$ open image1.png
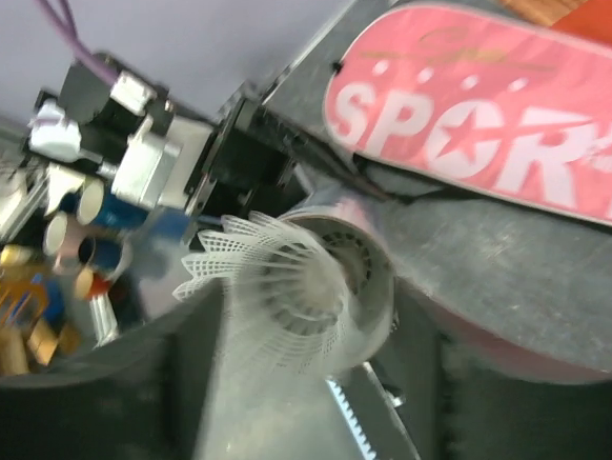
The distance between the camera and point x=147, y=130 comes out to 23.1 cm.
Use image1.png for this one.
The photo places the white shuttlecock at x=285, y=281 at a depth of 17.5 cm.
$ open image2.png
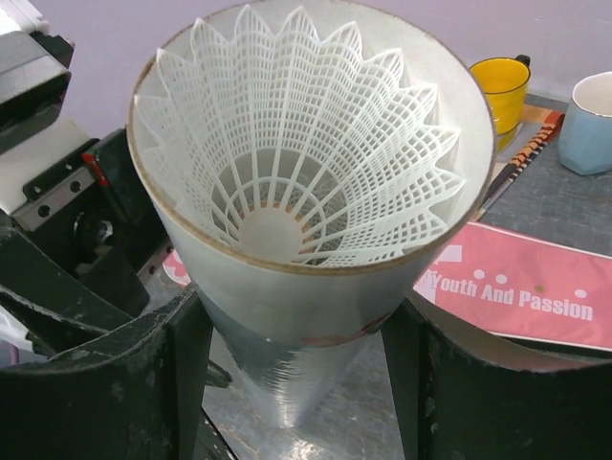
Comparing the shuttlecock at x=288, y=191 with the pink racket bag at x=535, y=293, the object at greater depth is the pink racket bag.
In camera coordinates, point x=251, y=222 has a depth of 13.7 cm.
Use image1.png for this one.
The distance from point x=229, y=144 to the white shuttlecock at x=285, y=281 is 13.7 cm.
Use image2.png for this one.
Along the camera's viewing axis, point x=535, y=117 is 57.7 cm out.
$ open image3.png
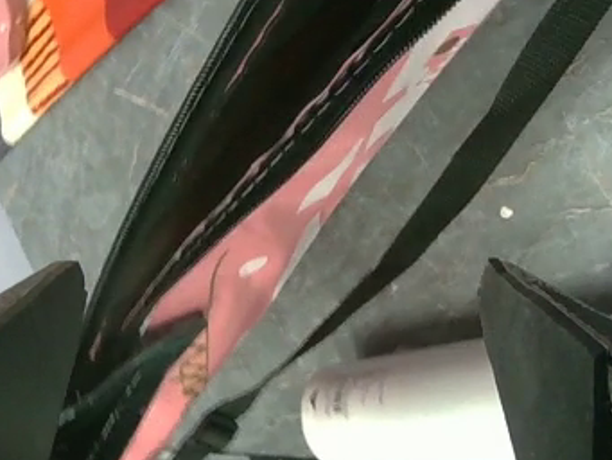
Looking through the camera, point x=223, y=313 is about 33.9 cm away.
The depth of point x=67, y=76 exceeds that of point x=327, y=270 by 11.3 cm.
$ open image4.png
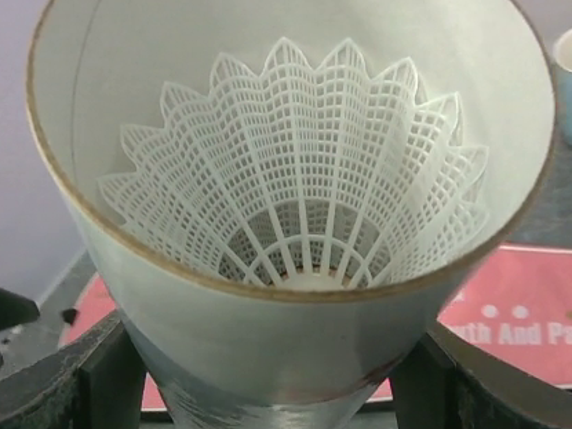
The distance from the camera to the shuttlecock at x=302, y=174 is 14.2 cm.
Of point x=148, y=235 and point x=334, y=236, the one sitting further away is point x=334, y=236.
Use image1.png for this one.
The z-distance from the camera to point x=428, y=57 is 56.9 cm.
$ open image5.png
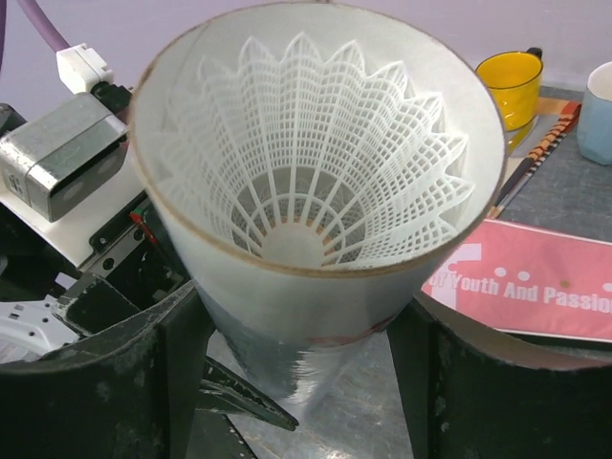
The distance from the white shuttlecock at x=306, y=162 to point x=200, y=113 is 4.6 cm.
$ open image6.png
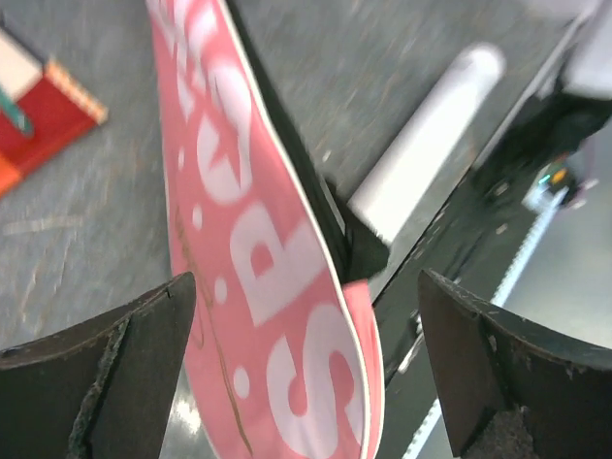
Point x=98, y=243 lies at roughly 38.4 cm from the camera.
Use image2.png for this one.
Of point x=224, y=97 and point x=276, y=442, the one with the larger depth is point x=276, y=442.
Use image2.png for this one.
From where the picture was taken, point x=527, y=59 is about 56.3 cm away.
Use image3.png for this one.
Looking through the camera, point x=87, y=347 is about 26.6 cm away.
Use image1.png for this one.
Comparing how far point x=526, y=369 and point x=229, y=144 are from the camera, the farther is point x=229, y=144.
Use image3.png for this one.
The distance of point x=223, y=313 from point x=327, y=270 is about 14.2 cm.
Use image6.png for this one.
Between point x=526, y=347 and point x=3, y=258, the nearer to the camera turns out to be point x=526, y=347.
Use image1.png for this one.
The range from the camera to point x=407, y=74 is 58.3 cm.
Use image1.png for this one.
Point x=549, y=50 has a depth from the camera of 47.2 cm.
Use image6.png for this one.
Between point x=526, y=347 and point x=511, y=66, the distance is 62.1 cm.
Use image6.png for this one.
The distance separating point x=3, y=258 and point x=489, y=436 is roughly 43.1 cm.
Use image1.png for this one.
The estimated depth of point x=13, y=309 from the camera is 250.8 cm.
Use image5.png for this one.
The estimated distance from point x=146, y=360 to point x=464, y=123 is 9.1 cm.
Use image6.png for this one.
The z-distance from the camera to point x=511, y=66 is 56.6 cm.
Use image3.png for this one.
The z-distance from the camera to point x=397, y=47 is 18.8 cm.
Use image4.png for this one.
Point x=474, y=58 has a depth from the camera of 9.2 cm.
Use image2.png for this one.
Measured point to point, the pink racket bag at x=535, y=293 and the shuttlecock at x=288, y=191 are 39.3 cm apart.
